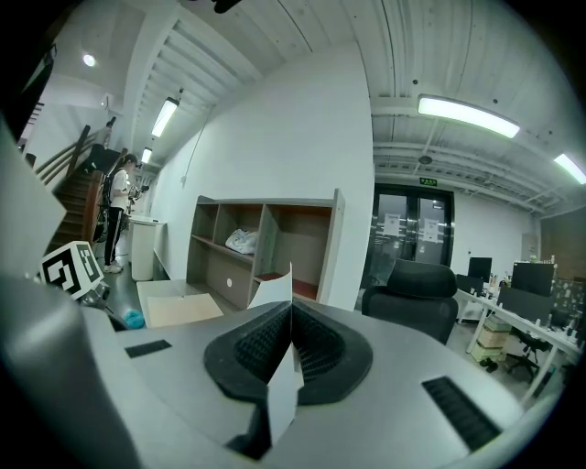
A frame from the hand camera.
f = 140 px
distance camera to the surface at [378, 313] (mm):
542
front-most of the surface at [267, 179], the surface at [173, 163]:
surface at [267, 179]
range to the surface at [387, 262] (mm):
2691
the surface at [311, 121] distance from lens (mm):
592
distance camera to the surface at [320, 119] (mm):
567
